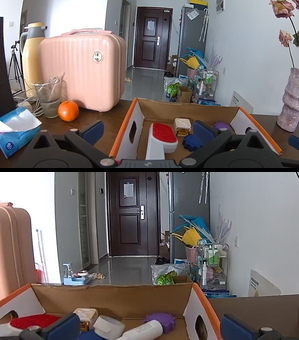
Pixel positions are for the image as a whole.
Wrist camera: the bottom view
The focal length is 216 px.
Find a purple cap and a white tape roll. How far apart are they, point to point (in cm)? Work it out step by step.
Purple cap: pixel (160, 320), depth ≈ 35.0 cm
White tape roll: pixel (108, 326), depth ≈ 30.2 cm
Difference in the image plane ≈ 7.8 cm
Depth difference = 35.0 − 30.2 = 4.8 cm
Straight-line distance = √(difference in the image plane² + depth difference²) = √(7.8² + 4.8²) = 9.2 cm
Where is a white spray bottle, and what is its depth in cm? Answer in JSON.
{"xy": [136, 336], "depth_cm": 29.8}
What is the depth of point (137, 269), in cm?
372.7
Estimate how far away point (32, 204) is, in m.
2.483
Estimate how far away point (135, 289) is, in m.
0.383
